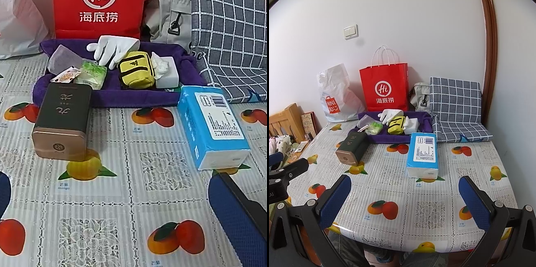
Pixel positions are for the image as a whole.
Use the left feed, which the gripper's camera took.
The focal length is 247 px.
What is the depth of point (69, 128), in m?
0.352
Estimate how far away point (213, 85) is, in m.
0.512
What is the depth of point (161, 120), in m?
0.468
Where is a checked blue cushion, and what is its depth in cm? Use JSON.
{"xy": [229, 27], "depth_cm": 57.2}
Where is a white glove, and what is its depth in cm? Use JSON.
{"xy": [112, 49], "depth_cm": 57.1}
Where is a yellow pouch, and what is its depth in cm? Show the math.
Pixel: (135, 75)
Edge pixels: (120, 72), (153, 68)
Size in the image = √((153 - 120)² + (72 - 68)²) = 33 px
Physical size ≈ 7.0 cm
Depth = focal length · physical size / size in the image = 247 · 7.0 / 33 = 52.4 cm
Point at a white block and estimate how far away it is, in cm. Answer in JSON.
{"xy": [167, 75], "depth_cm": 50.8}
